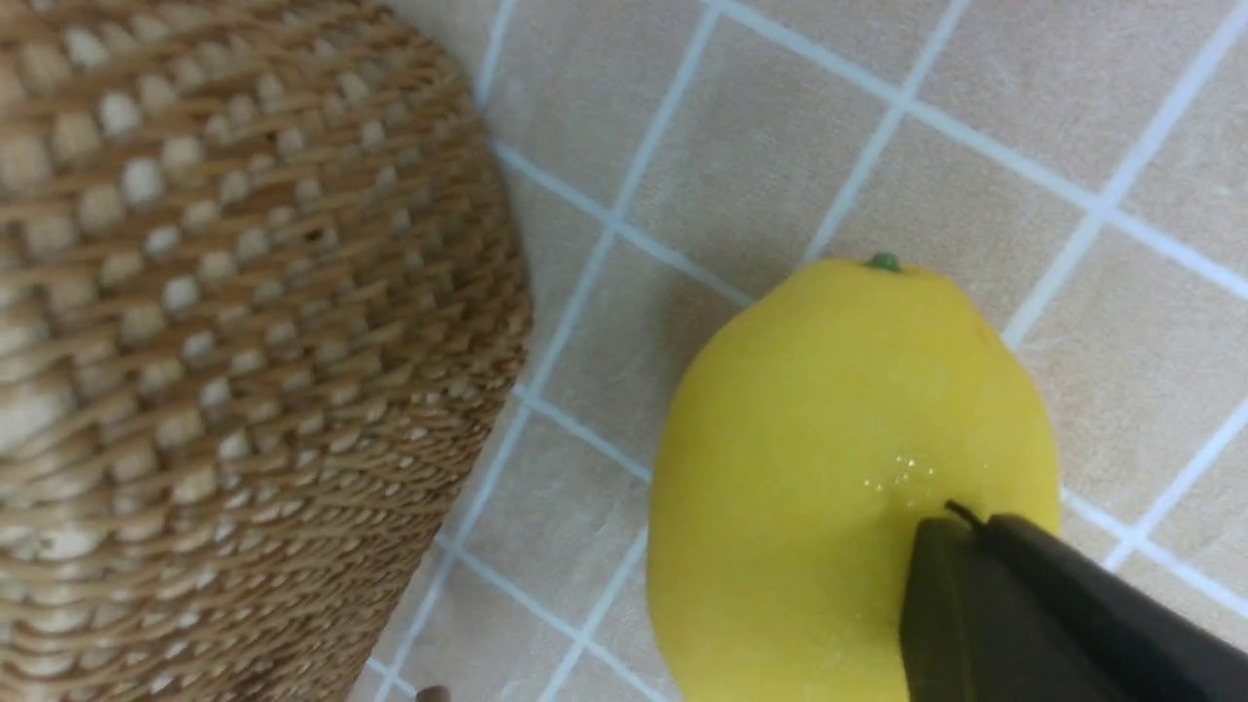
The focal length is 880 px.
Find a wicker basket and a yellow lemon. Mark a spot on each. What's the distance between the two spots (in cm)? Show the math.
Wicker basket: pixel (266, 293), depth ~ 11.6 cm
Yellow lemon: pixel (860, 415), depth ~ 10.8 cm
Gap in the image plane ~ 7.7 cm
Depth gap = 11.6 - 10.8 = 0.8 cm
Distance = sqrt(gap in the image plane**2 + depth gap**2) = sqrt(7.7**2 + 0.8**2) = 7.7 cm
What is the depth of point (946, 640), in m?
0.097
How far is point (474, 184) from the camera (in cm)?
16.6
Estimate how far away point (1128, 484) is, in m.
0.164
